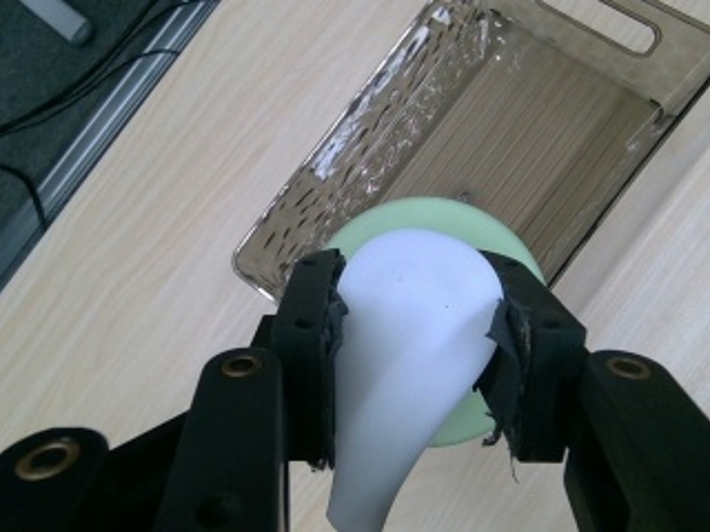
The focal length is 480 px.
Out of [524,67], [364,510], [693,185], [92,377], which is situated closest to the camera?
[364,510]

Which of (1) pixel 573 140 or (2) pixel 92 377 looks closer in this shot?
(1) pixel 573 140

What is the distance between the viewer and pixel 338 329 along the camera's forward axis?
0.091 m

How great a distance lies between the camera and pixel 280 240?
1.059 ft

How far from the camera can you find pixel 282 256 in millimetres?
343

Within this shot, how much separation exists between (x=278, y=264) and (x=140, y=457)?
0.929 ft

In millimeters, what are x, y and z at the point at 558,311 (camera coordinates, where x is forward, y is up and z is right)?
(83, -8, 35)

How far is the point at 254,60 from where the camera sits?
39.2 centimetres

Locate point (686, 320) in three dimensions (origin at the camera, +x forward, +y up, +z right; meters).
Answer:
(0.301, -0.035, 0.212)

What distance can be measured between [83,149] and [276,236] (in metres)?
1.095

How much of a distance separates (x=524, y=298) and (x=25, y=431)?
442 mm

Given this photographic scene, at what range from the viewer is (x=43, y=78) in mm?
1234

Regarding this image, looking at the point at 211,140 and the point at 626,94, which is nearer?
the point at 626,94

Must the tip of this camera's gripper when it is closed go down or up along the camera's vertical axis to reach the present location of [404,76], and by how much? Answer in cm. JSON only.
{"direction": "up", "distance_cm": 13.4}

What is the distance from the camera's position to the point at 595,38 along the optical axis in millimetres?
308

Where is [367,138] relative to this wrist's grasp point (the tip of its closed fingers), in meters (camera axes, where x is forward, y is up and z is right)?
(0.219, 0.096, -0.003)

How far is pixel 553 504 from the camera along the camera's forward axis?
30.3cm

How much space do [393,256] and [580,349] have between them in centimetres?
4.4

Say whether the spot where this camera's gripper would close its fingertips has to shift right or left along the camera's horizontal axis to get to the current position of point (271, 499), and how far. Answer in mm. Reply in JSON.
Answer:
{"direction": "left", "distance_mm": 20}

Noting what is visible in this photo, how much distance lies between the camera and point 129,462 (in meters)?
0.064

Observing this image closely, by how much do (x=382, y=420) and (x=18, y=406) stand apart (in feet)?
1.388

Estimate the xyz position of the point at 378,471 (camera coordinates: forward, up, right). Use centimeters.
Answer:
(8.7, -3.7, 0.4)

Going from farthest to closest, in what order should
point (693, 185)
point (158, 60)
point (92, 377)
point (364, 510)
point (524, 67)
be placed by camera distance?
point (158, 60) > point (92, 377) > point (524, 67) > point (693, 185) > point (364, 510)

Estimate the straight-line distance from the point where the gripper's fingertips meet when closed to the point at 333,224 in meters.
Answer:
0.247

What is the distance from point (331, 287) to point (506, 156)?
0.281 metres

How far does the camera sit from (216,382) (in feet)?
0.224

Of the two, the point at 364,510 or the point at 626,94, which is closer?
the point at 364,510
